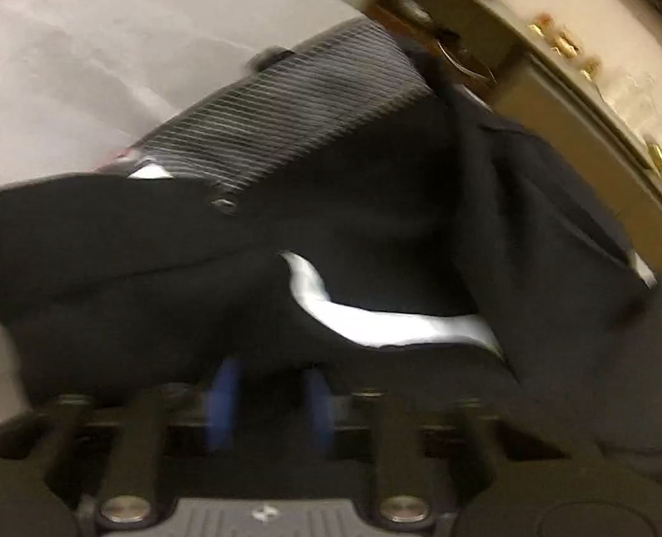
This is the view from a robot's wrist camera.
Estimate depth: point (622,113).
135 cm

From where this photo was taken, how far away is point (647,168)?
126 cm

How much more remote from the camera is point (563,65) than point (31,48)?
107 cm

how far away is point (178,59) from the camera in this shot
24 cm

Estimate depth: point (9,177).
15 cm

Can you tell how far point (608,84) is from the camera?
136 cm

